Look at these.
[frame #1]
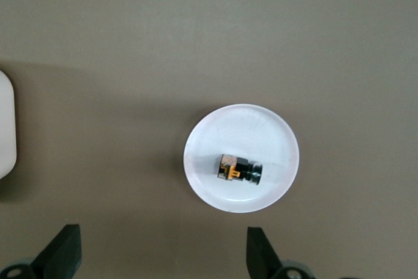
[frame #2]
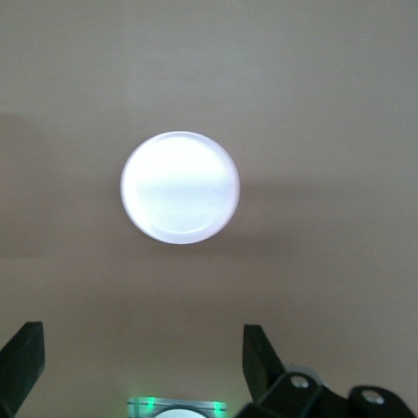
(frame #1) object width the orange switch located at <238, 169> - 0.034 m
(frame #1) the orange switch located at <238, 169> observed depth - 0.444 m
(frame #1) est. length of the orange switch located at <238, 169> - 0.065 m
